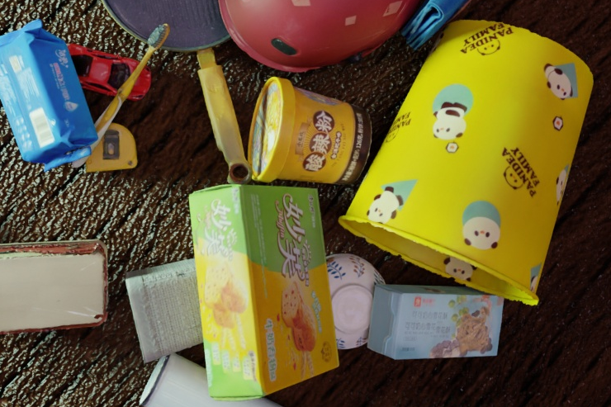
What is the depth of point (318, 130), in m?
0.806
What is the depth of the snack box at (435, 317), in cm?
88.8
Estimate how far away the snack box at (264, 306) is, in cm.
81.0
